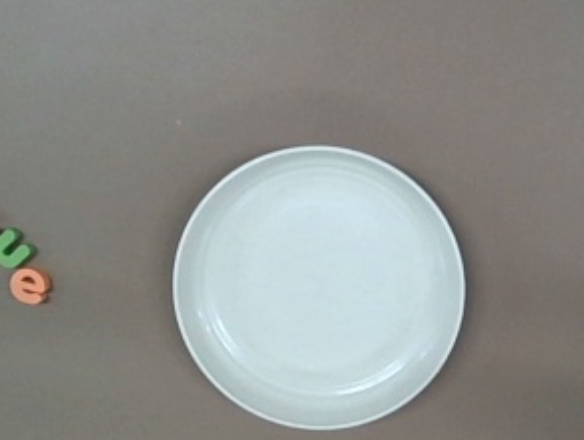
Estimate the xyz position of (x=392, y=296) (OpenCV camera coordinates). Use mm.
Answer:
(71, 54, 542)

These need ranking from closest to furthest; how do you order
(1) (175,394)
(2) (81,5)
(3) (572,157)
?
(3) (572,157)
(2) (81,5)
(1) (175,394)

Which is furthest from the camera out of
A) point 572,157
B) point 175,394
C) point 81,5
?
point 175,394

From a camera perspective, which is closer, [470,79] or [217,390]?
[470,79]

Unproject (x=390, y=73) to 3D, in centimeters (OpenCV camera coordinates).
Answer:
(6.7, -9.9, 52.4)

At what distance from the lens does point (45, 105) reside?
56.3 centimetres

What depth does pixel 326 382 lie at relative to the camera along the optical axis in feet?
1.84

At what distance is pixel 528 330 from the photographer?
538mm

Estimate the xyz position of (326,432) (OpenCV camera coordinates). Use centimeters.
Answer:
(2.6, 15.7, 57.2)

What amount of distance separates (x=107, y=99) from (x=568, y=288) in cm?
34.8

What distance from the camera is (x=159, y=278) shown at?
0.57 meters

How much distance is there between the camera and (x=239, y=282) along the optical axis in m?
0.56

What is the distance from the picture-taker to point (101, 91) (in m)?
0.56

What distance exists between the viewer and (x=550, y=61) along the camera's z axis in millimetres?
506

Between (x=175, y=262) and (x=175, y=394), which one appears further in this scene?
(x=175, y=394)

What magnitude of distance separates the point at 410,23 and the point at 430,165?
9.7 cm

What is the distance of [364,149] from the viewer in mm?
534

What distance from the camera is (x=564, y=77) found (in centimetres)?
50.7

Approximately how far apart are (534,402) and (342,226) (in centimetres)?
19.0

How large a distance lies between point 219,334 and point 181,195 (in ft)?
0.34

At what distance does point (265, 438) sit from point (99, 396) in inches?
5.02

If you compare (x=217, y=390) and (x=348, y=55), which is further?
(x=217, y=390)

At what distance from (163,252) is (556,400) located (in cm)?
30.2
